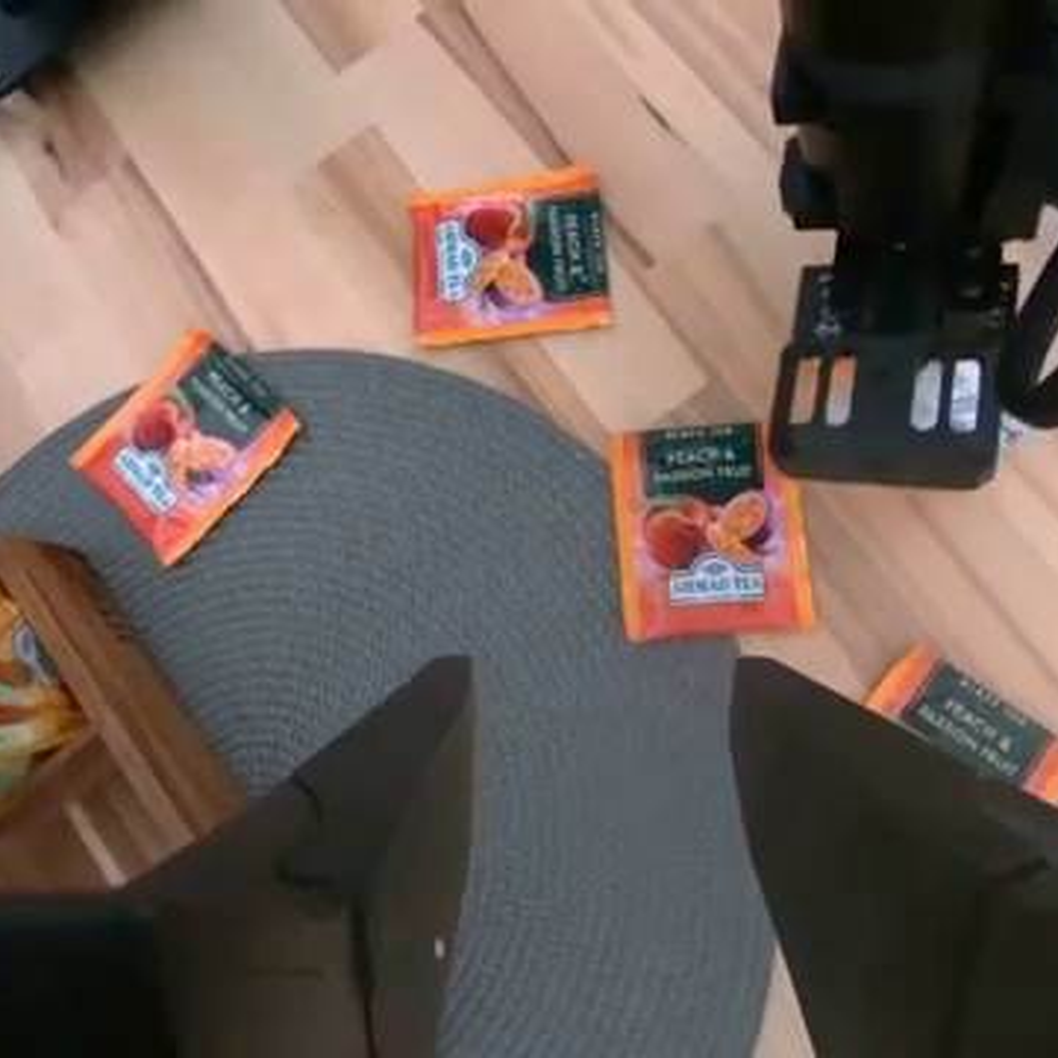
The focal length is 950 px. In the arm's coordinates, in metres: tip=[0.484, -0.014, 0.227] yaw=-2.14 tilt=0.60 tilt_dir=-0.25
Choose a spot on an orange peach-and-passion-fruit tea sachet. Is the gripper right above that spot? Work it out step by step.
Orange peach-and-passion-fruit tea sachet: at (180, 454)
Spot straight below the gripper: (690, 720)
Offset right in the picture ≈ -0.194 m
Offset up in the picture ≈ 0.104 m
Picture right, in the arm's axes = (cos(yaw), sin(yaw)) = (cos(-2.14), sin(-2.14)) = (-0.539, -0.842)
Picture up, in the arm's axes = (-sin(yaw), cos(yaw)) = (0.842, -0.539)
Move = offset right × picture right + offset up × picture up = -0.194 × (-0.539, -0.842) + 0.104 × (0.842, -0.539) = (0.192, 0.107) m
New position = tip + move = (0.484, -0.014) + (0.192, 0.107) = (0.676, 0.093) m
Length of the move = √(0.192² + 0.107²) = 0.220 m
Lined up (within 0.02 m)? 0.220 ≥ 0.02, so no
